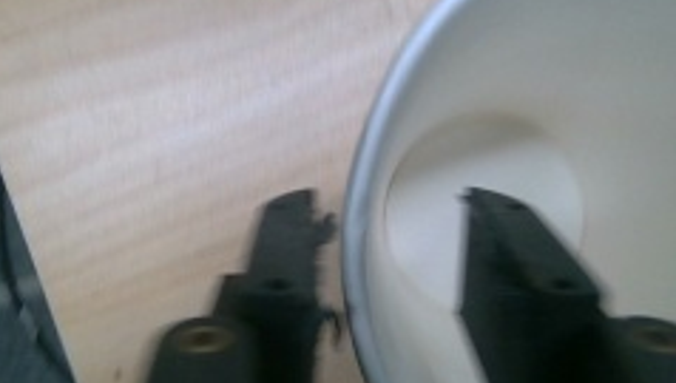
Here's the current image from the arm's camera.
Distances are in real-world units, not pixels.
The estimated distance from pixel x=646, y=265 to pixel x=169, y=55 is 15.3 centimetres.
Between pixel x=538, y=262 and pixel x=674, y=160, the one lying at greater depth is pixel x=674, y=160.
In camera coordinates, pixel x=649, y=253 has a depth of 17.4 centimetres.
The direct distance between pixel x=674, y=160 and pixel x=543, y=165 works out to 3.8 centimetres.
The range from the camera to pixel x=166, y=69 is 18.9 centimetres.
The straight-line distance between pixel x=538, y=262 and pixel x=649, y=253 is 11.0 centimetres.
